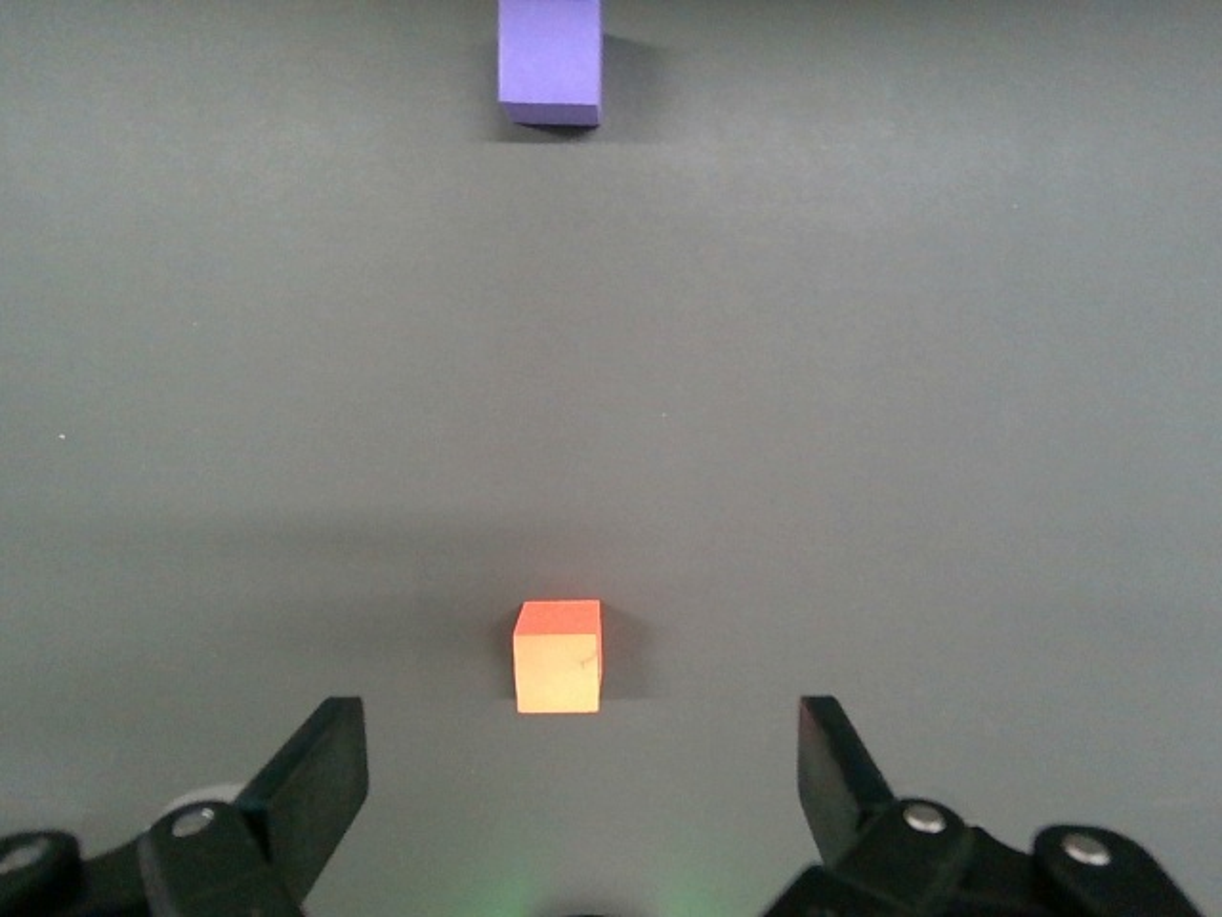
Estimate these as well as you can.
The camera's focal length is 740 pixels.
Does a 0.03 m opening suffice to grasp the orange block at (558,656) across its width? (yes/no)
No
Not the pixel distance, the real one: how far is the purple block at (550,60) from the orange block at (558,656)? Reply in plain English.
Taking depth into account, the purple block at (550,60) and the orange block at (558,656) are 15.5 in apart.
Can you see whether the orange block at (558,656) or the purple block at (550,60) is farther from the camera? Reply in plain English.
Given the orange block at (558,656) and the purple block at (550,60), the farther one from the lens is the orange block.
